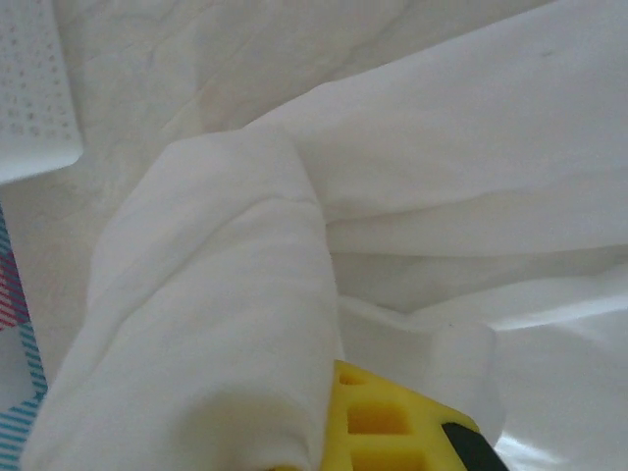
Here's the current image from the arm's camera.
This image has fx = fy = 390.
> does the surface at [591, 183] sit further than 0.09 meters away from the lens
Yes
